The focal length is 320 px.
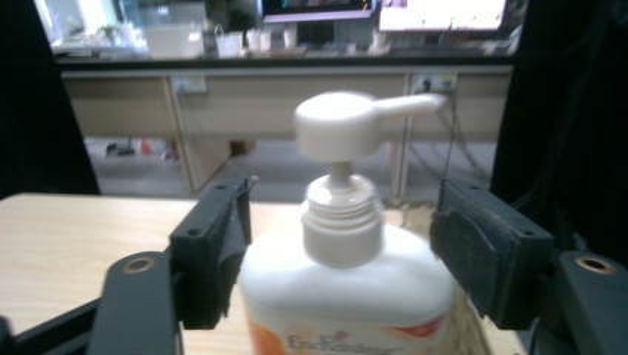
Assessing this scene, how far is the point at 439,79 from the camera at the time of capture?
1.459 m

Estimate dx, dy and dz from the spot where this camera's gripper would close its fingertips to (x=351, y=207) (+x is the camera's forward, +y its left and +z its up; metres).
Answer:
(0.040, -0.009, -0.008)

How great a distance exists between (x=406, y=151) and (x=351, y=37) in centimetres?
76.2

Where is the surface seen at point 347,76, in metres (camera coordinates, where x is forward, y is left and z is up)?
(1.521, -0.159, 0.478)

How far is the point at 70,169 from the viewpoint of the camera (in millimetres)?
1375

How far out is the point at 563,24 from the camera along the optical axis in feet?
3.145

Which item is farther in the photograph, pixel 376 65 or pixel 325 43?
pixel 325 43

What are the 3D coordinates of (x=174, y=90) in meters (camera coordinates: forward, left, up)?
(1.614, 0.702, 0.435)

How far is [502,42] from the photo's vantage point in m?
1.627

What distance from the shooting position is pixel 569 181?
3.584 feet

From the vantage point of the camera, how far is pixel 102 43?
1739 millimetres

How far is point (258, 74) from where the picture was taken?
5.108 feet

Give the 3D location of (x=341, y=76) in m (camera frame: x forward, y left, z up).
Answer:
(1.523, -0.132, 0.479)

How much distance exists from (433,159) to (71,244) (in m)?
1.615

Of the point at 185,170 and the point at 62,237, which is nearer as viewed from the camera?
the point at 62,237

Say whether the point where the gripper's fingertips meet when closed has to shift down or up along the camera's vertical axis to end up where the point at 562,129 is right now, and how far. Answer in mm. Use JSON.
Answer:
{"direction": "up", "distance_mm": 163}

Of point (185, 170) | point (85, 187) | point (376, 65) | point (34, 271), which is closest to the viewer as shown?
point (34, 271)

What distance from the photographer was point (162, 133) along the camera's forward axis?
5.737 feet

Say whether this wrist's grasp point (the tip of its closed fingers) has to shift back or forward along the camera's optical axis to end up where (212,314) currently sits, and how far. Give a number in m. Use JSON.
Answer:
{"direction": "back", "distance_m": 0.040}

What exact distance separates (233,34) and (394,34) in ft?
2.800

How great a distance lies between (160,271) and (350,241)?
0.104 meters

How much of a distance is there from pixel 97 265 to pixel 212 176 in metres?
1.661

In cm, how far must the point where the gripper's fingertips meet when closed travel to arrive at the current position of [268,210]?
41.7

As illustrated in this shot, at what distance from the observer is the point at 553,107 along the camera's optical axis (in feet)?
3.522

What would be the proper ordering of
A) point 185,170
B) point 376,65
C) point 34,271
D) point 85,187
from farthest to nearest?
point 185,170, point 85,187, point 376,65, point 34,271

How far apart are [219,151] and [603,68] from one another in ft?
5.995

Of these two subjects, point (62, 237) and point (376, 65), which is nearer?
point (62, 237)
